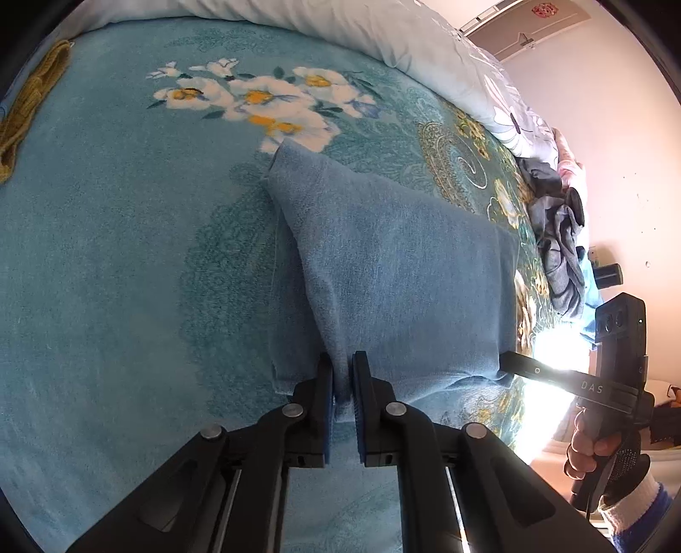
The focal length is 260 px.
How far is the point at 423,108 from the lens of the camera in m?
0.291

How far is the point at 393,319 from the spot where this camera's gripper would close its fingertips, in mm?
41

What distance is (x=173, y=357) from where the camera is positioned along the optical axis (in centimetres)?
12.3

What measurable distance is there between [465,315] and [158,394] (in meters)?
0.212

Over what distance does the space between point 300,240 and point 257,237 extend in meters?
0.041

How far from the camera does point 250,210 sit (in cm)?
16.0

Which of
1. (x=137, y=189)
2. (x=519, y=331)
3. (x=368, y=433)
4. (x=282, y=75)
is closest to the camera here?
(x=368, y=433)

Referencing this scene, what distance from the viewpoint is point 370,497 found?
6.26 inches

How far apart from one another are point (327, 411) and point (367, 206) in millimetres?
122

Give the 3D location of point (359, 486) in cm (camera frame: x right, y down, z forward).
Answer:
(1.6, 15.1, 15.7)

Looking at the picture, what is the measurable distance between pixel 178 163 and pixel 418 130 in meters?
0.272

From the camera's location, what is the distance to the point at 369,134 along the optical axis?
22.6 cm

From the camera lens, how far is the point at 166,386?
11.7cm

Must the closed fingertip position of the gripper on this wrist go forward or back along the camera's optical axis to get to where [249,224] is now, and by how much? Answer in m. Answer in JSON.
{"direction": "forward", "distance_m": 0.028}

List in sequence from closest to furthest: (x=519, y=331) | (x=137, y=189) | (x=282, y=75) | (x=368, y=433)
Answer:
(x=368, y=433) < (x=137, y=189) < (x=282, y=75) < (x=519, y=331)

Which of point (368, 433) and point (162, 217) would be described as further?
point (162, 217)

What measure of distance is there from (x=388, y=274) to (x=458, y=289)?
0.212 ft

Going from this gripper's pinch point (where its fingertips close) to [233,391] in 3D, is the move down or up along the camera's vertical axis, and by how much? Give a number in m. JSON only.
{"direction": "down", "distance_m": 0.025}

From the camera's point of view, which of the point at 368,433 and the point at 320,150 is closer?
the point at 368,433

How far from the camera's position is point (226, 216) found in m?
0.151

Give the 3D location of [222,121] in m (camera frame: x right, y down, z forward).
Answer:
(-0.092, -0.134, 0.158)

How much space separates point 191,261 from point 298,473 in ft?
0.501

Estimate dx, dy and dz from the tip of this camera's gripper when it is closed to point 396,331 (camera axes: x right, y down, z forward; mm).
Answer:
(35, -10, 19)

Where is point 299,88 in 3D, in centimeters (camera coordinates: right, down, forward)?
(-3.8, -20.1, 19.9)

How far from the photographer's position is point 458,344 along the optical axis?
0.169 m

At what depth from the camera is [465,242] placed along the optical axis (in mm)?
188

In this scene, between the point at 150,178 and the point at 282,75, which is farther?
the point at 282,75
